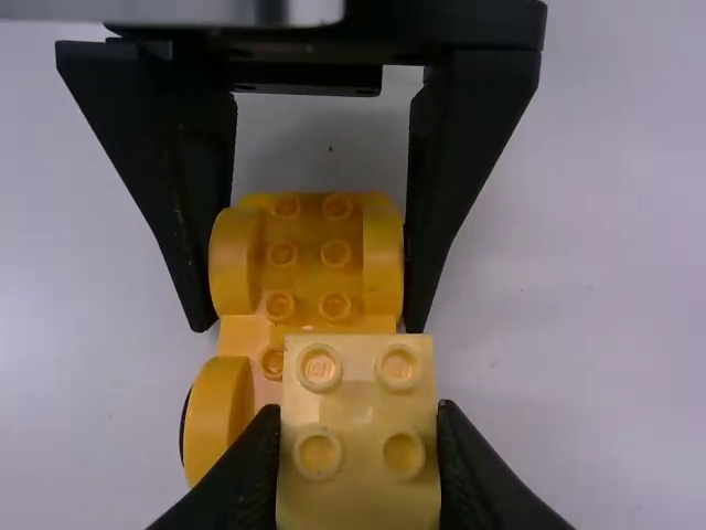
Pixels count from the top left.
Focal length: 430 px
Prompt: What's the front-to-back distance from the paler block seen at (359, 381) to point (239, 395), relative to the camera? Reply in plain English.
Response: Point (239, 395) sits deeper in the scene than the paler block seen at (359, 381), by 2.1 cm.

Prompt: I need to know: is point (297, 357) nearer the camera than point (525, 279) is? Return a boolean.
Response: true

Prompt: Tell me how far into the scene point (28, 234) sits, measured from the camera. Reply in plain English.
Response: Point (28, 234) is at a depth of 16.3 cm.

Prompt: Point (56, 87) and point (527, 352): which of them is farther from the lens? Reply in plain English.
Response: Of point (56, 87) and point (527, 352), the one with the larger depth is point (56, 87).

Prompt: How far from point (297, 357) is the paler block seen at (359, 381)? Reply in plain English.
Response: The estimated distance from point (297, 357) to the paler block seen at (359, 381) is 1.4 cm.

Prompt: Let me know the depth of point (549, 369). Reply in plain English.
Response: Seen from the camera, point (549, 369) lies at a depth of 13.9 cm.

